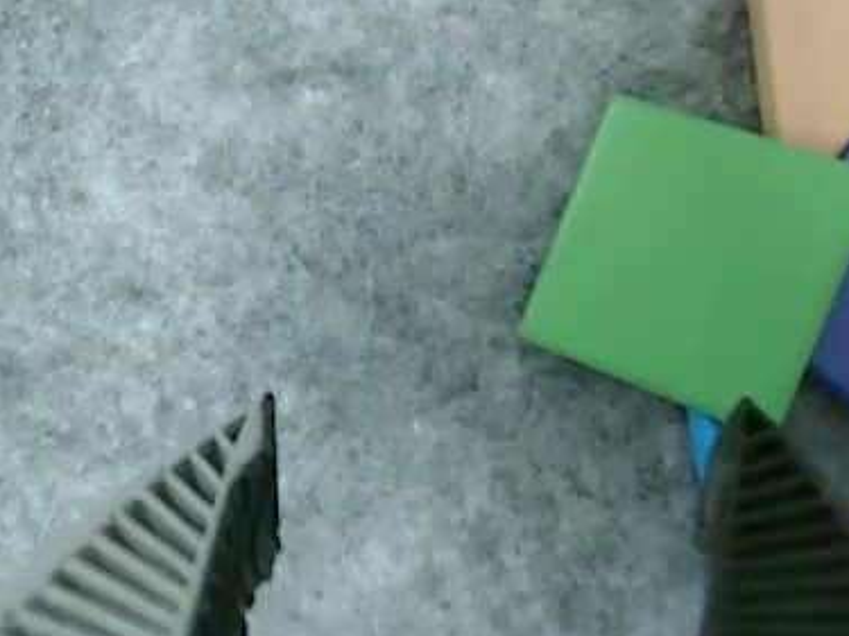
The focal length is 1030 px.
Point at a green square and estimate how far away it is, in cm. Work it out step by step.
Pixel: (705, 238)
Edge pixels: (570, 204), (826, 307)
Size in pixels = sqrt((826 - 570)**2 + (307 - 204)**2) = 276 px
Physical size ~ 3.4 cm
Distance = focal length * physical size / size in pixels = 1030 * 3.4 / 276 = 12.7 cm
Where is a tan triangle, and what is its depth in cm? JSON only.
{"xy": [841, 16], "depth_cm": 13.5}
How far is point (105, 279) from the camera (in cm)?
14.9
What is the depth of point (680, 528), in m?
0.14
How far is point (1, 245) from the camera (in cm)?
15.0
